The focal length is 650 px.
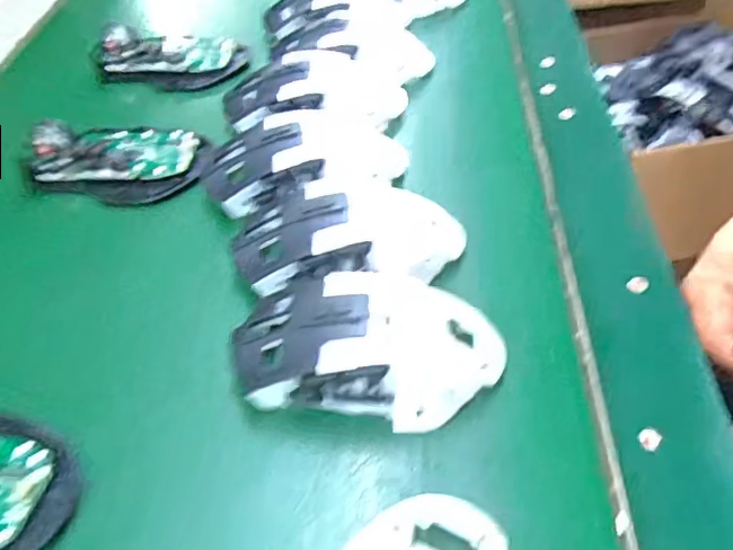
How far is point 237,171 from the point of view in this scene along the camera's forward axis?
1.186ft

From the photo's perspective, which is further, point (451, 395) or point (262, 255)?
point (262, 255)

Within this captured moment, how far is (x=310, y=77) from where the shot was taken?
16.01 inches

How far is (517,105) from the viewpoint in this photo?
44.6 cm

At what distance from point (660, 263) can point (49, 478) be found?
0.970 ft

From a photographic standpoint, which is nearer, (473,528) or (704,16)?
(473,528)

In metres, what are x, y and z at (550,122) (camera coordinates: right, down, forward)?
(0.121, -0.100, 0.423)

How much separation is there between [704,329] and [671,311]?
0.081 m

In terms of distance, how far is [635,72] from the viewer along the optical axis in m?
1.118

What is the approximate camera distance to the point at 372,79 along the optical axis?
1.420 feet

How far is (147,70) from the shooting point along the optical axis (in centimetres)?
47.7

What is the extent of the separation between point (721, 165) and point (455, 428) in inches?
34.15

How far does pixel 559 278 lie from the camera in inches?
12.91

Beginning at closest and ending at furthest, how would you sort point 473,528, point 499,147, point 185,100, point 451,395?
point 473,528, point 451,395, point 499,147, point 185,100

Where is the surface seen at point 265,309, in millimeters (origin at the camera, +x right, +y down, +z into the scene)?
(-46, 16, 294)

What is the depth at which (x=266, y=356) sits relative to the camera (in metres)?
0.271

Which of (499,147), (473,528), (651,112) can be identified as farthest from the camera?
(651,112)

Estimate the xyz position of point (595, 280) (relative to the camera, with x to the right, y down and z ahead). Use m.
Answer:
(0.116, 0.003, 0.326)

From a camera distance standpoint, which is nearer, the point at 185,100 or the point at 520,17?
the point at 185,100

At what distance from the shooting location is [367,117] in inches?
15.91

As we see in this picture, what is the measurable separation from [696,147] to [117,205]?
870 millimetres

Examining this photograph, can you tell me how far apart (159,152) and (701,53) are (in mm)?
1046

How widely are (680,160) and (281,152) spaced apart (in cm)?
80.4
